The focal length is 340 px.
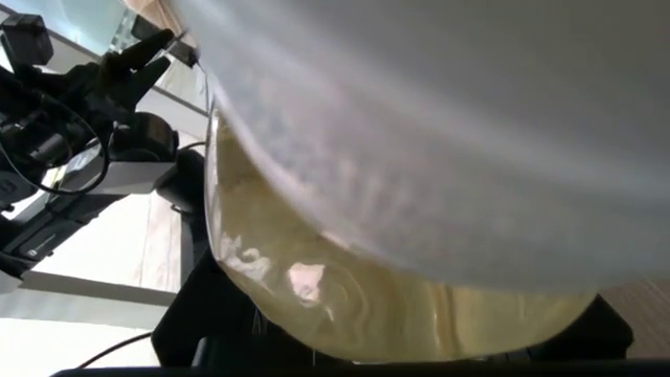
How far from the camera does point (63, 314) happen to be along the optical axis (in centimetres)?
157.0

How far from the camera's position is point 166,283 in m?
1.91

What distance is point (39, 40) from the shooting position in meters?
0.37

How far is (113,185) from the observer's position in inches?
18.09

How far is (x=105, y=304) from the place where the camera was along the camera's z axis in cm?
167.2

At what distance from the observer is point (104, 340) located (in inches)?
68.23

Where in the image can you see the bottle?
[398,229]
